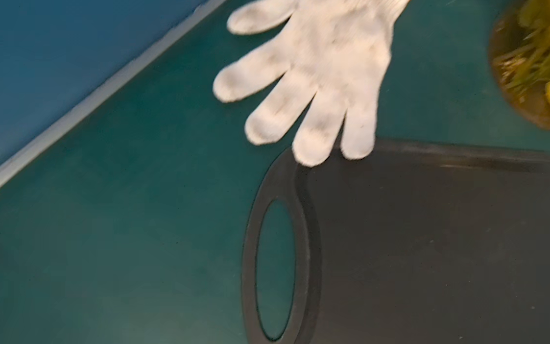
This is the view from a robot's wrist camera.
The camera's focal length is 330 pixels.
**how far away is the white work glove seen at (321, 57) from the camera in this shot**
27.9 cm

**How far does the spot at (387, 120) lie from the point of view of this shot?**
27.7 cm

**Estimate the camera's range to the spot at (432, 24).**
30.2 cm

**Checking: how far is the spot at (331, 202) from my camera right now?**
26.0 cm

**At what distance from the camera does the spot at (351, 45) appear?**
28.0 cm

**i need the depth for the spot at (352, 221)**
25.6 cm

